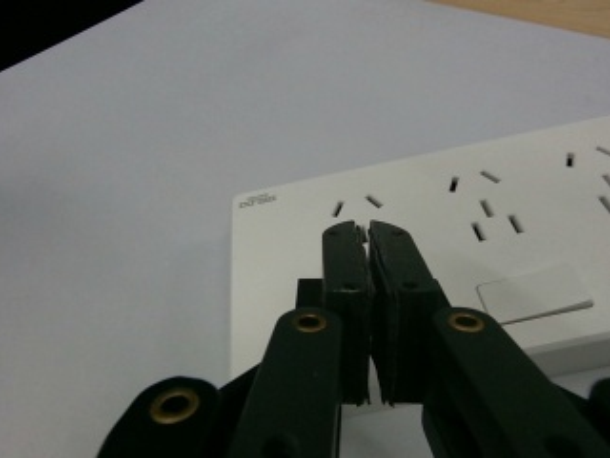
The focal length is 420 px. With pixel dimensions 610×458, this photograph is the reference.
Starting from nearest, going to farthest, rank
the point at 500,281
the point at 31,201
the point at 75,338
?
the point at 500,281
the point at 75,338
the point at 31,201

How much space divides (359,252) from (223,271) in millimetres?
102

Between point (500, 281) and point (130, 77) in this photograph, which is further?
point (130, 77)

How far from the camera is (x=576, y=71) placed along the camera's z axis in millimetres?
217

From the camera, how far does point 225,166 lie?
0.222 metres

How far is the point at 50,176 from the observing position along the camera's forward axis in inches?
9.74

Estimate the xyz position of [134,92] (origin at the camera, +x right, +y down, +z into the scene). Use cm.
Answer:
(-11.8, -9.5, 29.2)

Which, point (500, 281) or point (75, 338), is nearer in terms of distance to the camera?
point (500, 281)

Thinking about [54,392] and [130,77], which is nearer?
[54,392]

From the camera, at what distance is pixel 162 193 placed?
0.718ft

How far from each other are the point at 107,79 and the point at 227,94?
0.109 meters

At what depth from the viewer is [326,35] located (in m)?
0.293

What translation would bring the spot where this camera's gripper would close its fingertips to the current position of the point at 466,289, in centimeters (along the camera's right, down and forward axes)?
(3.5, 1.2, 1.2)

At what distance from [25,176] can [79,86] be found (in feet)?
0.313

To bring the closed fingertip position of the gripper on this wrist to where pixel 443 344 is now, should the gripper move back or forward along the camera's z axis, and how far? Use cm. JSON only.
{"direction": "back", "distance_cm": 4.8}

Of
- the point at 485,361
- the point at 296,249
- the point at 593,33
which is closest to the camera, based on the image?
the point at 485,361

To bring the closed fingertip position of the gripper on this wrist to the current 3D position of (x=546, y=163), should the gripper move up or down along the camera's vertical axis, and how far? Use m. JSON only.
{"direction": "up", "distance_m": 0.031}

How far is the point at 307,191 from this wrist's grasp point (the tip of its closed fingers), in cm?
5.8

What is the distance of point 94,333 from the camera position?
0.172 m

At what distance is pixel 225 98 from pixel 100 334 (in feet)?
0.525

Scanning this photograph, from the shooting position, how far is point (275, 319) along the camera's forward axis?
0.432 feet

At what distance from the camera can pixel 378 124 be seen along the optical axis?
220 mm

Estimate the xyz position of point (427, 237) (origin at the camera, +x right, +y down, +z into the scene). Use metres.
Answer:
(0.042, 0.003, 0.139)

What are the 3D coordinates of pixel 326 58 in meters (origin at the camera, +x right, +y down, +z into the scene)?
(0.015, -0.113, 0.273)

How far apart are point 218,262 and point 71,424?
7.8cm

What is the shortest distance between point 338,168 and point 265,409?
0.534 ft

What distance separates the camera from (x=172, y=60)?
0.312 metres
